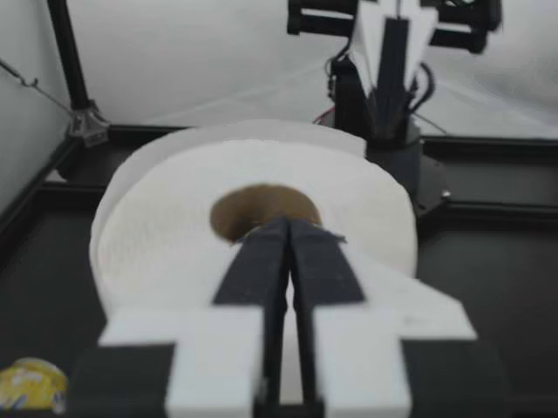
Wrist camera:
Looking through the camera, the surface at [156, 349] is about 2.4 in away.
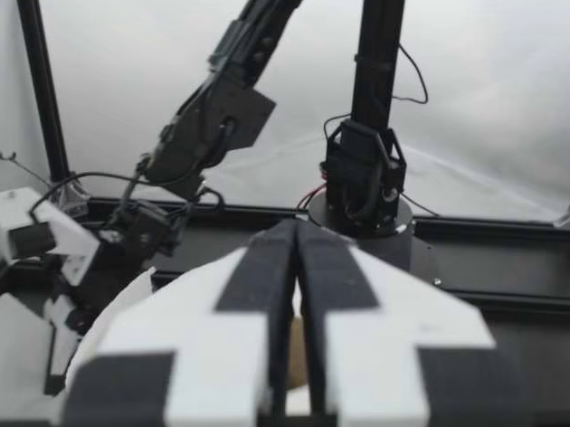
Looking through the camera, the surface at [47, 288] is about 24.1 in away.
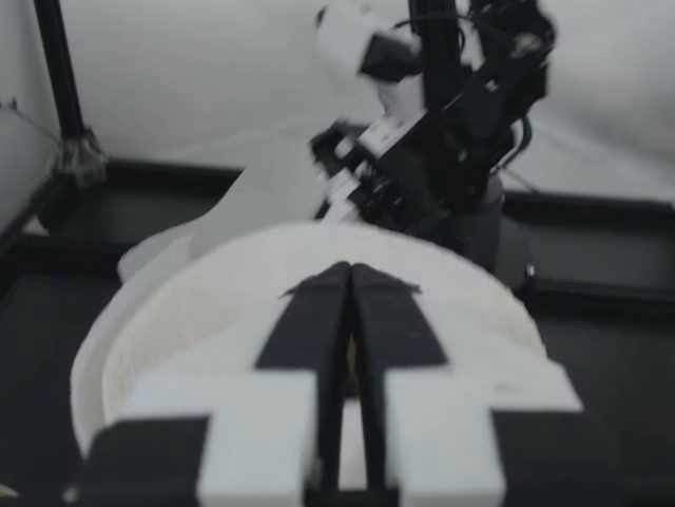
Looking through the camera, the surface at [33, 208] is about 24.5 in away.
